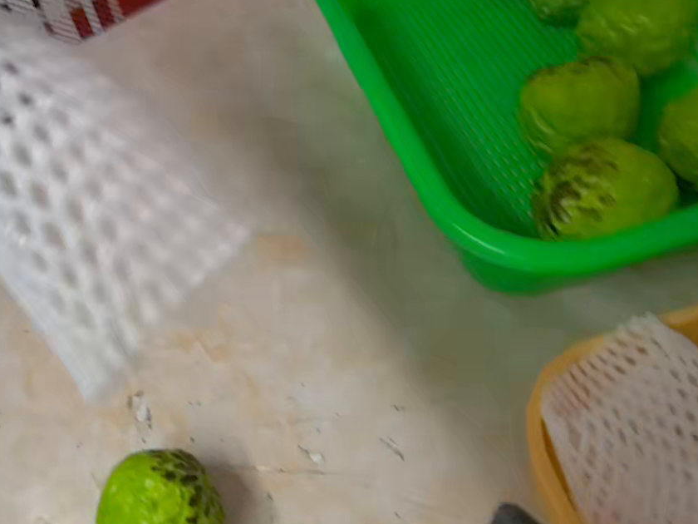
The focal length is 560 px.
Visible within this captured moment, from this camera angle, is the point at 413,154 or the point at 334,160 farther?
the point at 334,160

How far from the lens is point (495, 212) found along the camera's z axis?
1.416 ft

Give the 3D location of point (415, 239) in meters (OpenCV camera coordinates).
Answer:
(0.042, -0.015, 0.425)

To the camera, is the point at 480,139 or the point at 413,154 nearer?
the point at 413,154

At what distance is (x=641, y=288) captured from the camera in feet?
1.33

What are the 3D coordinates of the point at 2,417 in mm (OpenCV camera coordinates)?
(-244, 105, 354)

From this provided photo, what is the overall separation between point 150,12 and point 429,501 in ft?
1.72

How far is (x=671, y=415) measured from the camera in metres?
0.30

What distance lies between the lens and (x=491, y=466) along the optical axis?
1.147 feet

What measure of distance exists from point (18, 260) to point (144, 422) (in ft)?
0.86

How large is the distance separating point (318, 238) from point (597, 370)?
0.19 m

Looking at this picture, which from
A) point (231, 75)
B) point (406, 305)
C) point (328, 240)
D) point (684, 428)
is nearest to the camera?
point (684, 428)

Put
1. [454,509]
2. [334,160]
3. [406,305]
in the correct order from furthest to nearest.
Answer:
1. [334,160]
2. [406,305]
3. [454,509]

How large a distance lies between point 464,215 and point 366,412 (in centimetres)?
12.8

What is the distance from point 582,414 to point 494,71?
0.958 ft

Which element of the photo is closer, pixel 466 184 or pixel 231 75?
pixel 466 184

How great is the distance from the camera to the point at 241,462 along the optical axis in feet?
1.13

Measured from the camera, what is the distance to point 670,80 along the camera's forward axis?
1.550 feet

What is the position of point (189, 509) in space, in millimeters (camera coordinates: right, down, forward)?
(-81, 117, 278)

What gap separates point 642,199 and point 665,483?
13.8 centimetres

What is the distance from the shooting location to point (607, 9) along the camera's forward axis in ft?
1.44

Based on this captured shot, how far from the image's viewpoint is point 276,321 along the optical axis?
39.3 centimetres

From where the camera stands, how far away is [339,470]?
0.34 meters
